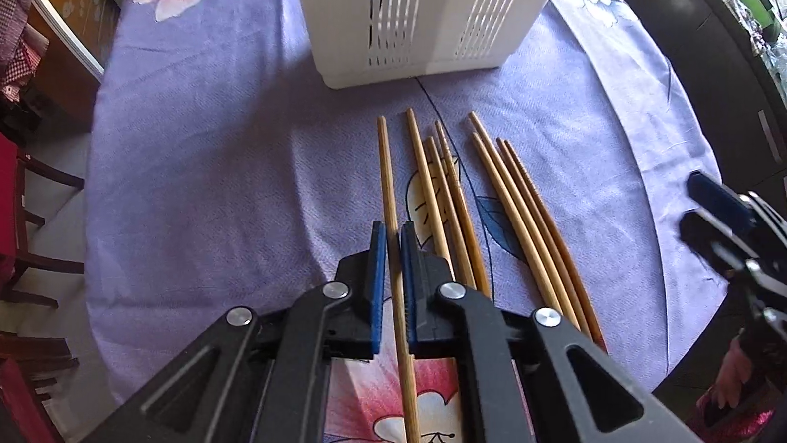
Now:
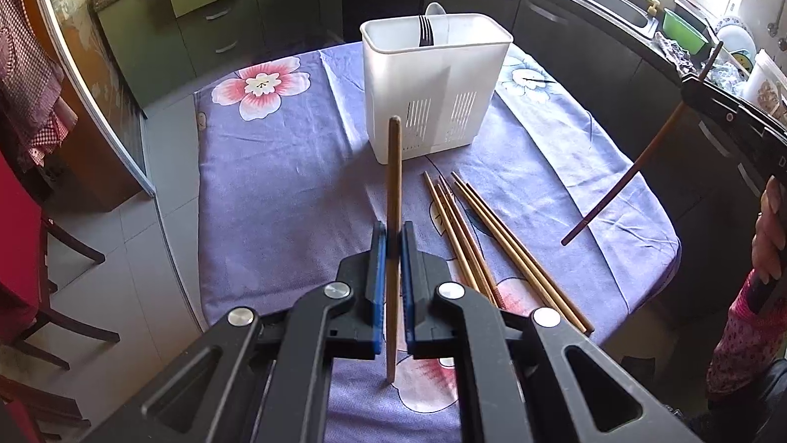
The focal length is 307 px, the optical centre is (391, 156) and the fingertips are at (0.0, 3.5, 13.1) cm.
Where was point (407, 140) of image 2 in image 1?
[377, 44]
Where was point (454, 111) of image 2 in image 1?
out of view
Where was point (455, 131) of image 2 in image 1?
[477, 40]
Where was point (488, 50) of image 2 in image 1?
out of view
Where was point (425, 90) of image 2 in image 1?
out of view
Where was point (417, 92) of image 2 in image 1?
out of view
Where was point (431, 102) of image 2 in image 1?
out of view
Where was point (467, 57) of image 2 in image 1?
out of view
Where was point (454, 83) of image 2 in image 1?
out of view
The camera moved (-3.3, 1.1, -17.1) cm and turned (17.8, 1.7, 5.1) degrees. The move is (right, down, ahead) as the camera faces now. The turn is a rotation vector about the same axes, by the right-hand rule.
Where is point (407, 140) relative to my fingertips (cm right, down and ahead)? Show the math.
Same point in image 1: (377, 44)
Lens distortion: small
With the camera's turn undone = (377, 44) rotated by (-17.8, -1.7, -5.1) degrees = (364, 146)
Shift in x = 364 − 407 = -43 px
Pixels from centre = 364 − 391 = -27 px
Depth = (focal length × move right − pixels from centre × move ahead) ÷ shift = (307 × (-3.3) − (-27) × (-17.1)) ÷ (-43) = (-1013.1 − 461.7) ÷ (-43) = -1474.8 ÷ (-43) = 34.3 cm
Right of the camera = (x − centre x) × depth ÷ focal length = (407 − 391) × 34.3 ÷ 307 = 1.8 cm
Down from the camera = (y − centre y) × depth ÷ focal length = (140 − 156) × 34.3 ÷ 307 = -1.8 cm
From the fingertips = (right, down, depth) − fingertips = (1.8, -1.8, 34.3) − (0.0, 3.5, 13.1) = (1.8, -5.3, 21.2) cm
Between the fingers? no
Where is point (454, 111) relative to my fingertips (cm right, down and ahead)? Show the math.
Same point in image 1: out of view, so can't triangulate
Depth ≈ 32.3 cm
Right of the camera ≈ 6.8 cm
Down from the camera ≈ -4.9 cm
From the fingertips = (right, down, depth) − fingertips = (6.8, -4.9, 32.3) − (0.0, 3.5, 13.1) = (6.8, -8.4, 19.2) cm
Between the fingers? no
